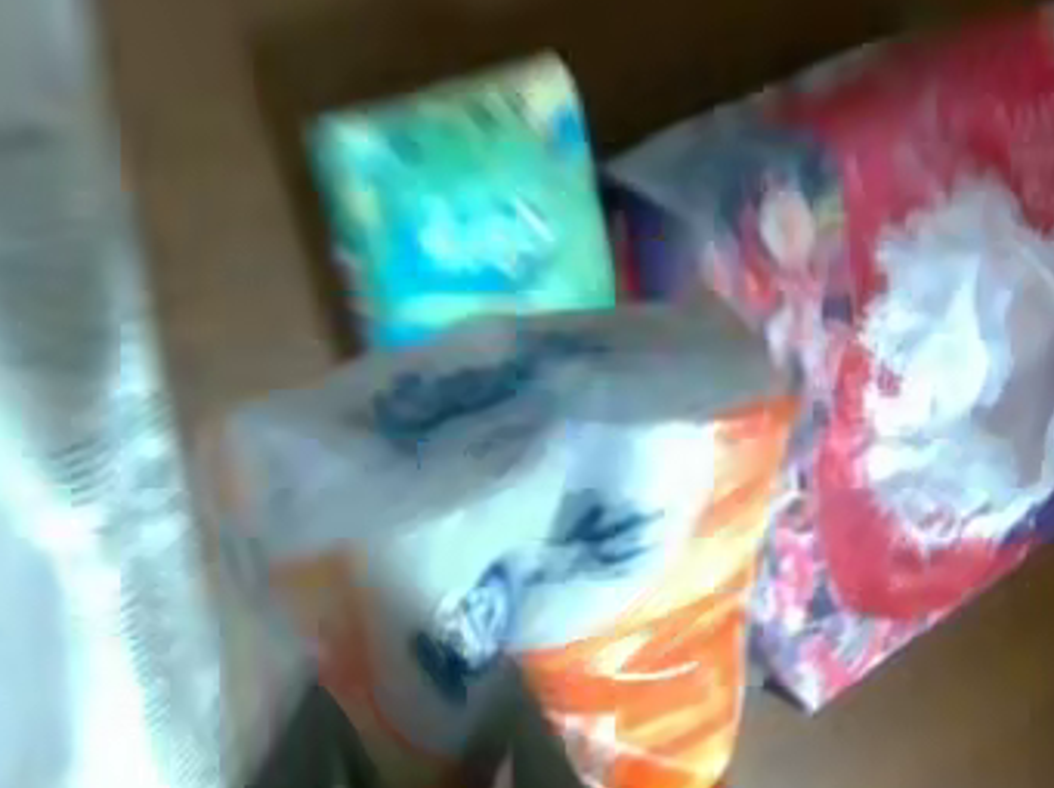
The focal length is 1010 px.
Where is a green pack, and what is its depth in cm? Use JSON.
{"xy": [465, 199], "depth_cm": 19.6}
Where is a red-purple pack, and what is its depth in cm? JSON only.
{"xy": [925, 326], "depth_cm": 20.0}
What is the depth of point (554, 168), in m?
0.201
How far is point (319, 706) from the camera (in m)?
0.082
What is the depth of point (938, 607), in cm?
21.5
